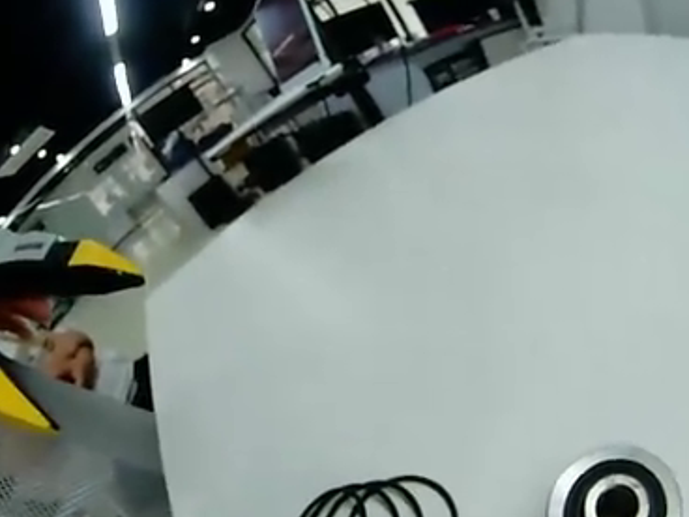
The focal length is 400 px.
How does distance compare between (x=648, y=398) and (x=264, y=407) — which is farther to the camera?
(x=264, y=407)

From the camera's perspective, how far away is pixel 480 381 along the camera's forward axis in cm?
15.2

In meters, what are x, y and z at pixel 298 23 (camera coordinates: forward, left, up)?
(0.604, 0.078, 0.420)

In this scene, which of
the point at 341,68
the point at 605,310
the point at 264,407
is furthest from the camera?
the point at 341,68

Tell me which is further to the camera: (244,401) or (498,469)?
(244,401)

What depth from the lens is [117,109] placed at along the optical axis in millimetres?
4036

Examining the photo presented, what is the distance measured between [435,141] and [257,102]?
13.904 feet

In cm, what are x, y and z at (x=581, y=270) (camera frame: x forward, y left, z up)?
(17.5, -11.9, 0.0)

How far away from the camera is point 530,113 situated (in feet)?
1.290

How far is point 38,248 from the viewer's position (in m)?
0.187

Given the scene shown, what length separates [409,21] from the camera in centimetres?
329.1

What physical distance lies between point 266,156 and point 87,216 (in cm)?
255.5

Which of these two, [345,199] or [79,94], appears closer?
[345,199]

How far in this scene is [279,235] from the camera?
0.408 m

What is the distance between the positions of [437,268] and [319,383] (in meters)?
0.096

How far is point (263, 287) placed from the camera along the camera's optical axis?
324 mm

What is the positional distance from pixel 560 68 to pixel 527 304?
566 mm

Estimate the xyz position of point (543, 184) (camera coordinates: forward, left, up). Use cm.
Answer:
(25.7, -14.1, 6.0)

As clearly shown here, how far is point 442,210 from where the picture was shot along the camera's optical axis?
0.289m

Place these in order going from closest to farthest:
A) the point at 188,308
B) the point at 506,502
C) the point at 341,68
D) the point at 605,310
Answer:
the point at 506,502, the point at 605,310, the point at 188,308, the point at 341,68

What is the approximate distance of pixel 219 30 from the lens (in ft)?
13.378

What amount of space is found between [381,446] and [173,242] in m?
3.975

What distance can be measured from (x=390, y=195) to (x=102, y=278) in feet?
0.810
